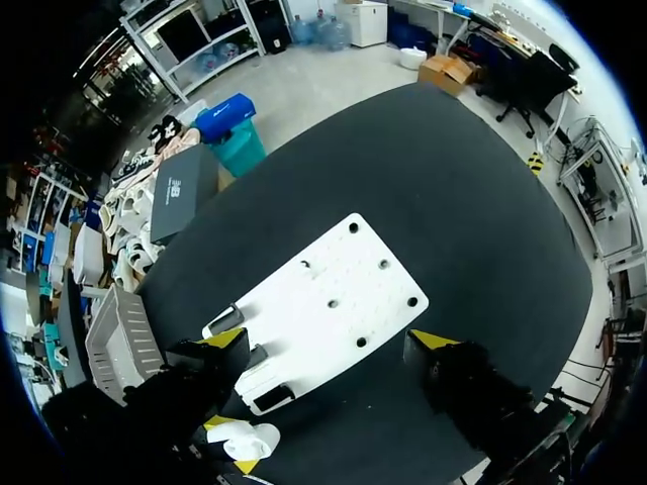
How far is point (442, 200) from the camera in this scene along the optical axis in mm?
280

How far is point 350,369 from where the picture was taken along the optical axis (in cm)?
24.8

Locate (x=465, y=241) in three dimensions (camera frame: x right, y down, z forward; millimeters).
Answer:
(199, -17, 262)

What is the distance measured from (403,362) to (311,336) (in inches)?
4.98

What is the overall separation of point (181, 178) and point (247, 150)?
565 millimetres

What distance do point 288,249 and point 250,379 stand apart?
0.199m

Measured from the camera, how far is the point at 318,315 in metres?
0.262

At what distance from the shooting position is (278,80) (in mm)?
1542

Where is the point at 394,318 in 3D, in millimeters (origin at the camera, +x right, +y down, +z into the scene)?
(83, 81, 248)

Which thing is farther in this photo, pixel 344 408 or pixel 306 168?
pixel 306 168

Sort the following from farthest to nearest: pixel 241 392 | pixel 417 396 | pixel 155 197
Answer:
pixel 155 197 > pixel 241 392 > pixel 417 396

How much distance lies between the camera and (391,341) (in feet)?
0.817

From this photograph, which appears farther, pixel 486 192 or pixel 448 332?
pixel 486 192

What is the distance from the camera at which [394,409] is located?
0.226m

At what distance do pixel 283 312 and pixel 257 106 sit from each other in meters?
1.906

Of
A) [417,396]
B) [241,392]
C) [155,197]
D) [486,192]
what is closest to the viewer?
[417,396]

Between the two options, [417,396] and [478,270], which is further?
[478,270]

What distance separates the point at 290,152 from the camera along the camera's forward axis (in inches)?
13.18

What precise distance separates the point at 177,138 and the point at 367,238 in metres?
1.009

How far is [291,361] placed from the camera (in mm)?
253

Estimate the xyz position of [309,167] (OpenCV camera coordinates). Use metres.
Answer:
(-0.029, -0.139, 0.321)

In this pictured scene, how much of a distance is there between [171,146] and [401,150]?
3.164ft

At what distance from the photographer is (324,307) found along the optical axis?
0.263 meters
